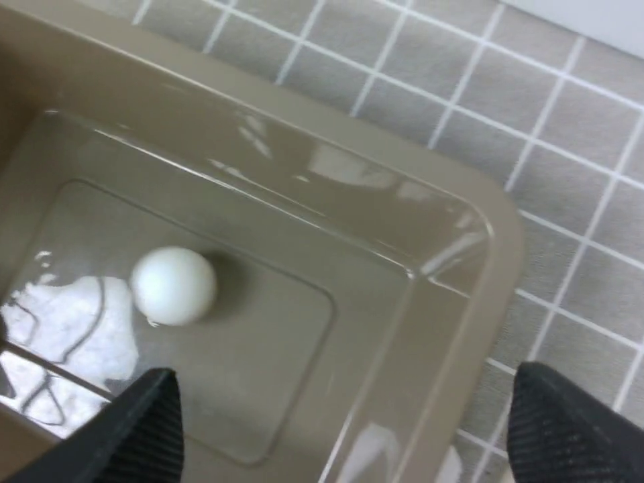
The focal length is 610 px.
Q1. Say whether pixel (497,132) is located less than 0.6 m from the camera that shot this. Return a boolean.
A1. true

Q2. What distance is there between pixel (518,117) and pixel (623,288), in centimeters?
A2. Roughly 11 cm in a straight line.

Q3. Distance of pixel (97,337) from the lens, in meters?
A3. That's 0.34 m.

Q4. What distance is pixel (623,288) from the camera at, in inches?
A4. Somewhere near 12 in.

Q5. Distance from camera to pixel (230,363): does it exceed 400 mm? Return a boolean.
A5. false

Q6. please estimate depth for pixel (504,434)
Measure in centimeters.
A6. That's 31 cm.

